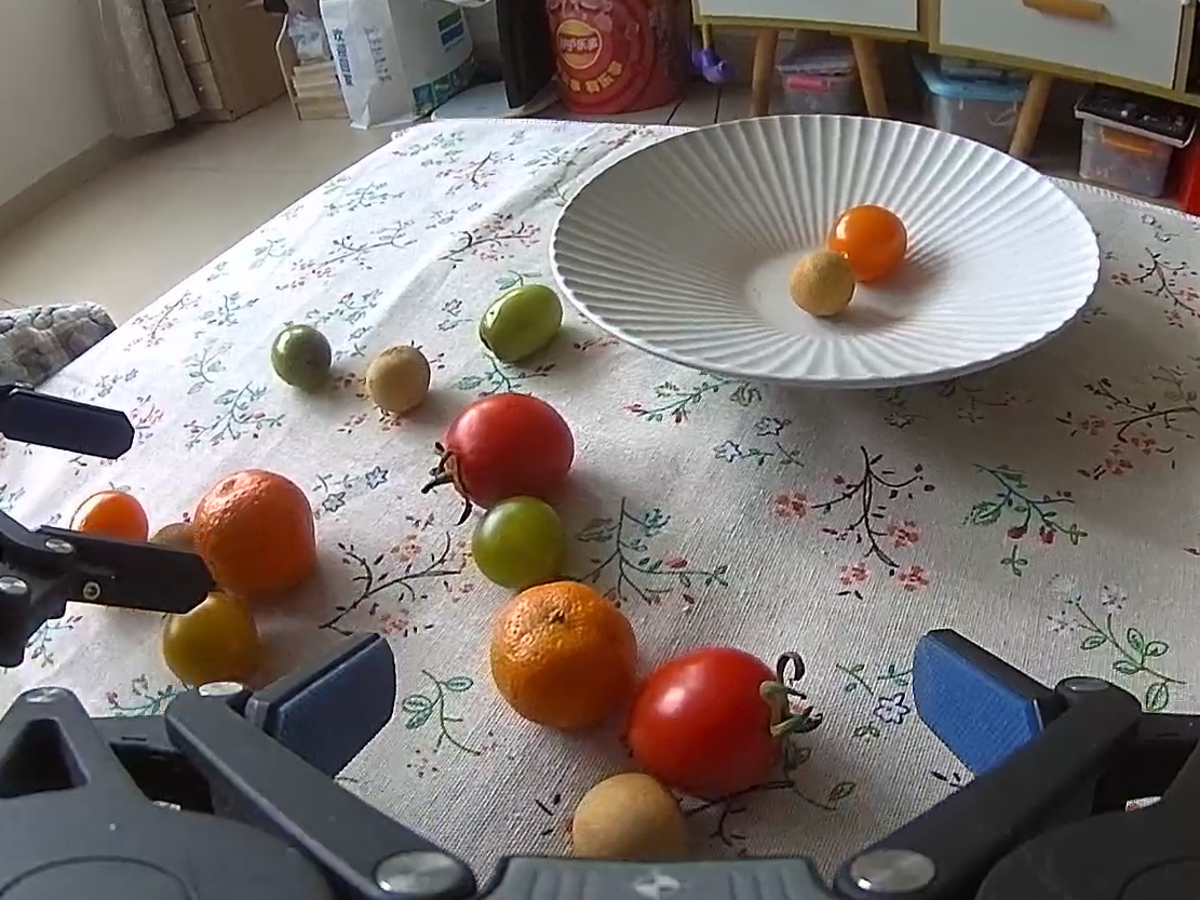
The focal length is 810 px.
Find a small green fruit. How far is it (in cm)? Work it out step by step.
Location: (525, 319)
Endpoints: (498, 298), (545, 345)
Span in pixels = √((545 - 498)² + (345 - 298)²) = 66 px
True span ≈ 2.6 cm
Distance from the camera = focal length · true span / span in pixels = 810 · 2.6 / 66 = 31.9 cm
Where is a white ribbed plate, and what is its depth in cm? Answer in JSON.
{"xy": [681, 245], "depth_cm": 32.7}
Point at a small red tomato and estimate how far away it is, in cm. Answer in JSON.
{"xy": [699, 734], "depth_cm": 16.8}
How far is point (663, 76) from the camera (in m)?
1.369
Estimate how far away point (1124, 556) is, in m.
0.211
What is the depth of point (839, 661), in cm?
20.5
